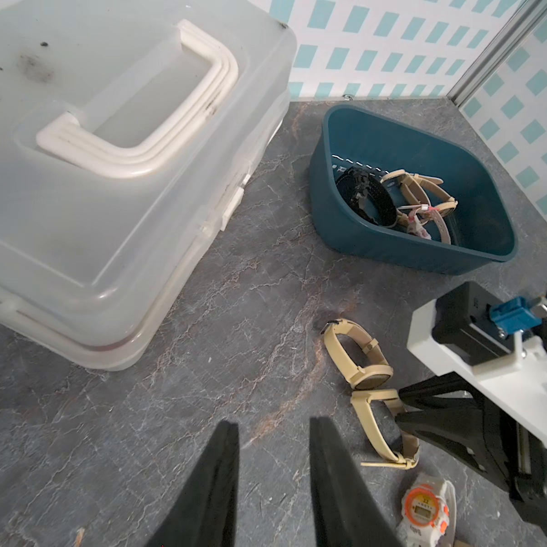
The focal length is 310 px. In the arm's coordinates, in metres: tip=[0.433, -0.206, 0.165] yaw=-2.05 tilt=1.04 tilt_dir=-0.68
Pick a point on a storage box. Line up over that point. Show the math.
Storage box: at (45, 154)
Spot straight below the gripper: (204, 451)
Offset right in the picture ≈ -0.098 m
Offset up in the picture ≈ 0.104 m
Picture right, in the arm's axes = (cos(yaw), sin(yaw)) = (cos(-2.05), sin(-2.05)) = (-0.461, -0.887)
Picture up, in the arm's axes = (-sin(yaw), cos(yaw)) = (0.887, -0.461)
Move = offset right × picture right + offset up × picture up = -0.098 × (-0.461, -0.887) + 0.104 × (0.887, -0.461) = (0.137, 0.039) m
Target = tip + move = (0.433, -0.206) + (0.137, 0.039) = (0.570, -0.167) m
Length of the move = √(0.137² + 0.039²) = 0.142 m
Lined up before the move (within 0.02 m)? 0.142 ≥ 0.02, so no
